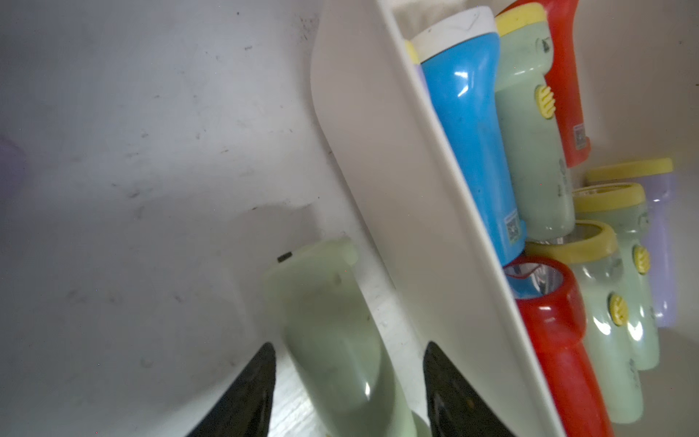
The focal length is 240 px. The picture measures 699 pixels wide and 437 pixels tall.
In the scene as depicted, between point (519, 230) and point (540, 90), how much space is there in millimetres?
72

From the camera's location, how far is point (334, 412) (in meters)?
0.09

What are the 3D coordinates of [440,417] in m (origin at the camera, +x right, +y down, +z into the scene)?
(0.031, 0.063, 0.081)

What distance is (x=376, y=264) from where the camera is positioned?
136 millimetres

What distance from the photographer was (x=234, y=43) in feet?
0.38

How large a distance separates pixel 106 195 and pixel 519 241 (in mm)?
191

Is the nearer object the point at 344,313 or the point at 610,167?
the point at 344,313

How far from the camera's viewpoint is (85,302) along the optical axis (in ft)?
0.29

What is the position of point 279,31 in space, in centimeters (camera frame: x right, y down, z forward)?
(-3.4, -8.6, 12.3)

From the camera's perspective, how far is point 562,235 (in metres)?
0.14

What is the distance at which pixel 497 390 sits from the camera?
0.08 meters

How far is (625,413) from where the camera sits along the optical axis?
15.4 cm

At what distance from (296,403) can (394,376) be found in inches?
2.00

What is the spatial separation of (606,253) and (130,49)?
0.830 ft

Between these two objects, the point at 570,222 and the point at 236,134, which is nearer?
the point at 236,134

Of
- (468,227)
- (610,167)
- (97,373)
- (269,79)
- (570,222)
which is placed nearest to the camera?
(468,227)

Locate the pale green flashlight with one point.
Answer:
(332,340)

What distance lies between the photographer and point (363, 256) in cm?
13.3
